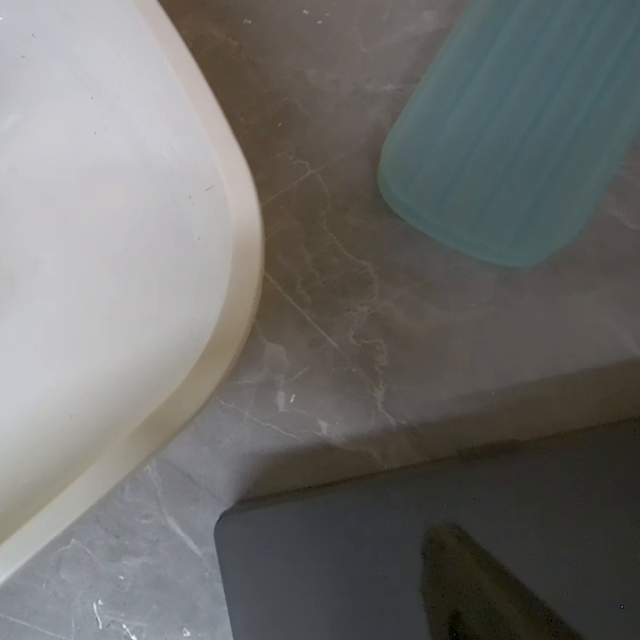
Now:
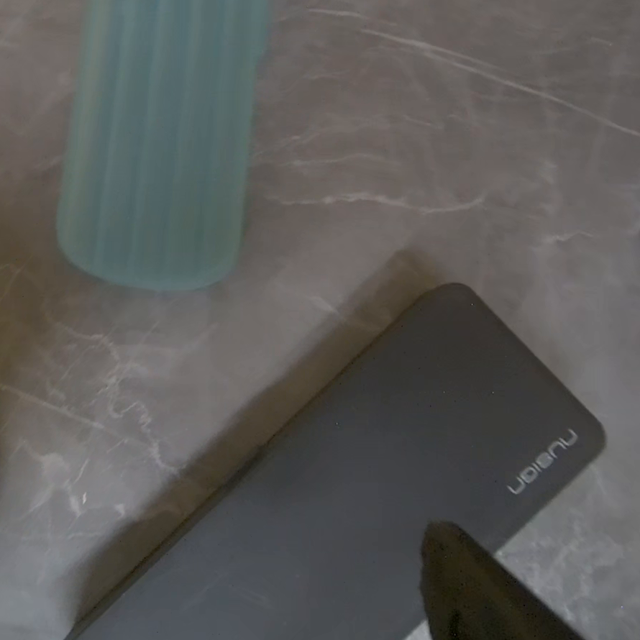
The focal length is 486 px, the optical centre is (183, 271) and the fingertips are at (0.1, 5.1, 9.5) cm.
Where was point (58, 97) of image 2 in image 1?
[416, 31]
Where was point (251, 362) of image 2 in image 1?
[519, 362]
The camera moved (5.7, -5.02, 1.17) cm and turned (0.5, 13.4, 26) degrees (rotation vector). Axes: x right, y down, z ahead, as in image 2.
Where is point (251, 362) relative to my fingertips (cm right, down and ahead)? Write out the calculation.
Same point in image 1: (519, 362)
Lens distortion: small
Corrected for the turn = (519, 362) rotated by (-0.5, -13.4, -26) degrees = (381, 241)
Shift in x = 381 - 251 = 130 px
Pixels from centre = 381 - 183 = 198 px
Depth = (focal length * move right - pixels from centre * move ahead) / shift = (486 * 5.7 - 198 * 1.17) / 130 = (2770.2 - 231.66) / 130 = 2538.54 / 130 = 19.5 cm
Right of the camera ~ 2.7 cm
Down from the camera ~ 3.4 cm
Offset = (right, down, depth) - fingertips = (2.7, 3.4, 19.5) - (0.1, 5.1, 9.5) = (2.6, -1.7, 10.0) cm
Is that point where the fingertips would close? no
